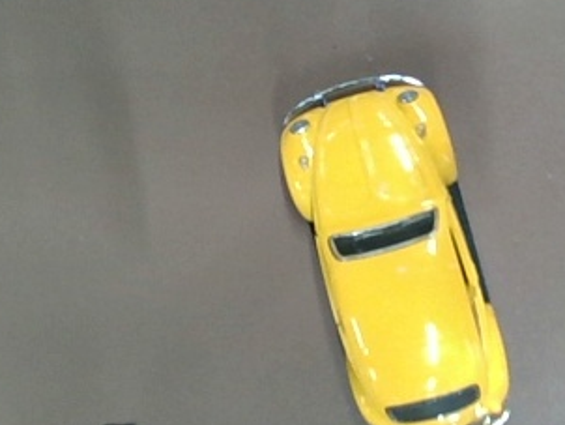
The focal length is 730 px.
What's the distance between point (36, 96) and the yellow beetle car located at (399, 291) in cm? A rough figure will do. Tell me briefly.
The straight-line distance between point (36, 96) and the yellow beetle car located at (399, 291) is 12 cm.
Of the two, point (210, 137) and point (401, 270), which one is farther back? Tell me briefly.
Looking at point (210, 137) and point (401, 270), the one further back is point (210, 137).
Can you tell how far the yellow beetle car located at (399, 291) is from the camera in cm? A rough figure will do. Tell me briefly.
The yellow beetle car located at (399, 291) lies at roughly 19 cm from the camera.
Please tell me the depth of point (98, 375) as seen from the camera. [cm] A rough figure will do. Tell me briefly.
Point (98, 375) appears at a camera distance of 24 cm.
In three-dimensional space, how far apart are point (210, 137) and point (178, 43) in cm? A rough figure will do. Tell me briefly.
Point (178, 43) lies at a distance from point (210, 137) of about 3 cm.
